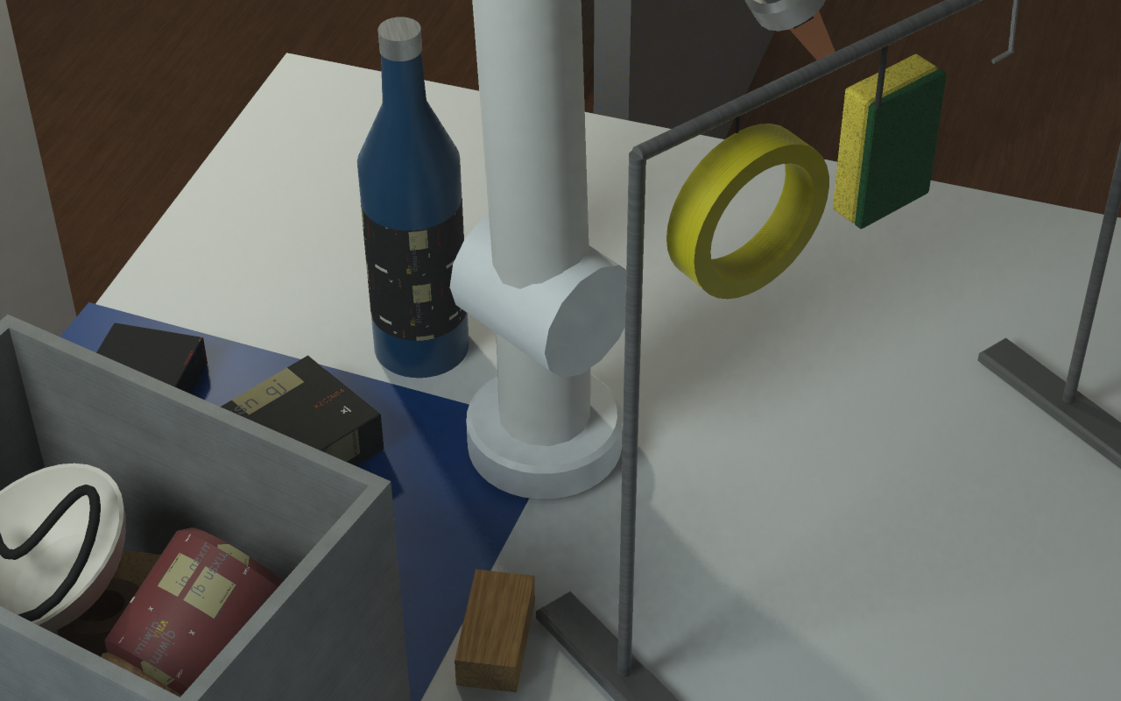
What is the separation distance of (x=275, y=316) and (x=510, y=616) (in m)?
0.392

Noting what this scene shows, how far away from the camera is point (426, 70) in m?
3.497

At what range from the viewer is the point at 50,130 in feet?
11.076

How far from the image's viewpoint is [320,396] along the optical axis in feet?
5.027

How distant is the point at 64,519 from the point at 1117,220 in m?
0.932

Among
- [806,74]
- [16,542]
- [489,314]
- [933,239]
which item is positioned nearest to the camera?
[806,74]

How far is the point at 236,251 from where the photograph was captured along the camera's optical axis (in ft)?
5.633

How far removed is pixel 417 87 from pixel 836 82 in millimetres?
2114

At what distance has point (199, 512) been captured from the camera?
1.337 metres

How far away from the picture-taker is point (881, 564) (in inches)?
57.44

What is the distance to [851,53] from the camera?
113.9 centimetres

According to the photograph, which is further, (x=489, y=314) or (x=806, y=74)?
(x=489, y=314)

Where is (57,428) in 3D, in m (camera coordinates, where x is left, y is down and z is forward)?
(0.337, 0.053, 1.368)

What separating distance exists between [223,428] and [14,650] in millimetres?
191

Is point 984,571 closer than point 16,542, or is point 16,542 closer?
point 16,542

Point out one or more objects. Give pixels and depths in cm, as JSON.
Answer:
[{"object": "block", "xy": [495, 631], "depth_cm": 138.1}]

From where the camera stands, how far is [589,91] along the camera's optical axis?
344.9cm

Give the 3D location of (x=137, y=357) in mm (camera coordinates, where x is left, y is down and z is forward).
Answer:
(328, 6, 1578)
